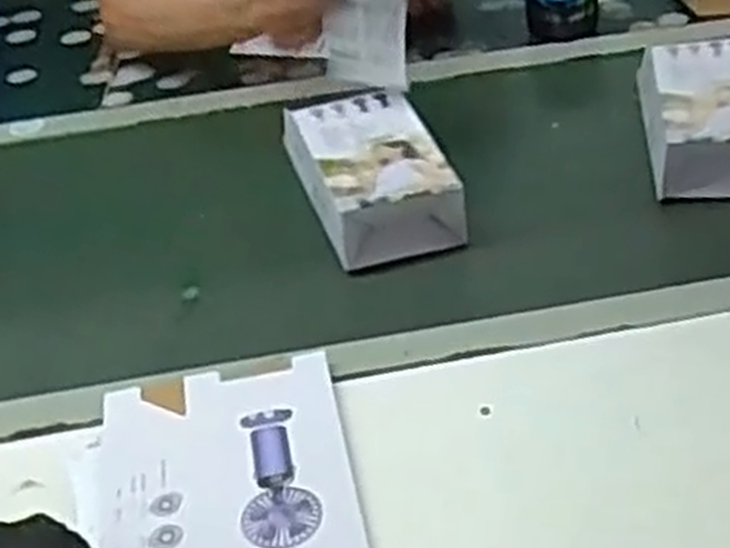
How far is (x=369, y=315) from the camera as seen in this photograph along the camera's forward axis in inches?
32.31

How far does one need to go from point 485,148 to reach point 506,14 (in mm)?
282

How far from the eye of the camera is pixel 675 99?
0.827m

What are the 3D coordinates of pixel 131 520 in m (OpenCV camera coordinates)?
(-0.132, 0.142, 0.619)

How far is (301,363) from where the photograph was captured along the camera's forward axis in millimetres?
713

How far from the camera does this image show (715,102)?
32.01 inches

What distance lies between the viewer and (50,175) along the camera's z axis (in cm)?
104.5

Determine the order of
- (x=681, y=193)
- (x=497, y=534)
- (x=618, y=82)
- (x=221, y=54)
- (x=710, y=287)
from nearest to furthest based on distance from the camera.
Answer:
(x=497, y=534) → (x=710, y=287) → (x=681, y=193) → (x=618, y=82) → (x=221, y=54)

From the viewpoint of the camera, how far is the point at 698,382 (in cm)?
64.6

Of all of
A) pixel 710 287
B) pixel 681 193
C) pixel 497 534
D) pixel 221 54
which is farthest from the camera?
pixel 221 54

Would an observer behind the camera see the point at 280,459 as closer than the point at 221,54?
Yes

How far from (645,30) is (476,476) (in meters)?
0.601

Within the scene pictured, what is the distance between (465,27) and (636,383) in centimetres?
60.5

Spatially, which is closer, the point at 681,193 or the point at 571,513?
the point at 571,513

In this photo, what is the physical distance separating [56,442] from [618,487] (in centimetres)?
36.0

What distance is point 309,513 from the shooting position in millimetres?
611

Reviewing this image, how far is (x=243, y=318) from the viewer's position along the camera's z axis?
84.4 cm

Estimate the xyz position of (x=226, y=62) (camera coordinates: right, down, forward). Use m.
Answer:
(-0.139, -0.215, 1.144)

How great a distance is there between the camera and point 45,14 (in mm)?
1328

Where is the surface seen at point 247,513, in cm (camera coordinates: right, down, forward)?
(-6.7, 13.8, 61.4)

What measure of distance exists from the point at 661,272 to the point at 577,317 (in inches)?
5.21

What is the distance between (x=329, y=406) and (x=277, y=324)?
6.86 inches

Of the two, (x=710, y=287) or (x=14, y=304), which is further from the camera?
(x=14, y=304)
